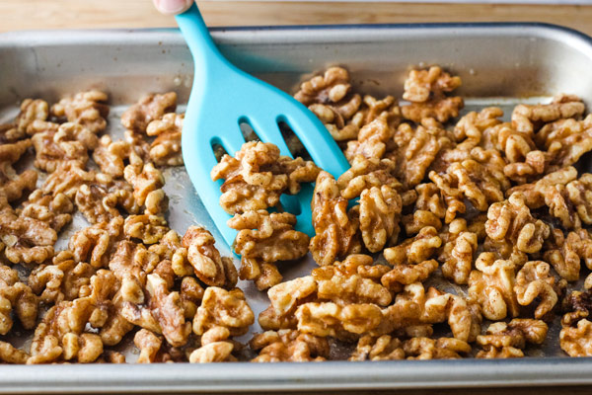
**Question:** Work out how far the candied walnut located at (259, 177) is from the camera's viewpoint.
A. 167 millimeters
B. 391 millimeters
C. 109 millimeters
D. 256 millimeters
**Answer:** B. 391 millimeters

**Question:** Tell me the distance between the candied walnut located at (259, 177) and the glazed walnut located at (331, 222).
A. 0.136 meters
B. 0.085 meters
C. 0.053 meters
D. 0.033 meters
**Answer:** D. 0.033 meters

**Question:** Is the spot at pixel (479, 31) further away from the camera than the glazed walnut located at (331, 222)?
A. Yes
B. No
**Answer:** A. Yes

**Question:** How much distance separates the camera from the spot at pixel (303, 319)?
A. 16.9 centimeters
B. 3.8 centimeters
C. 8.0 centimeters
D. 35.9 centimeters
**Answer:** D. 35.9 centimeters

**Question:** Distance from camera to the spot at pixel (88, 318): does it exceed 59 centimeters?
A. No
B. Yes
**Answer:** A. No

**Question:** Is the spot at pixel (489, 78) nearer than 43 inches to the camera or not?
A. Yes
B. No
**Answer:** A. Yes

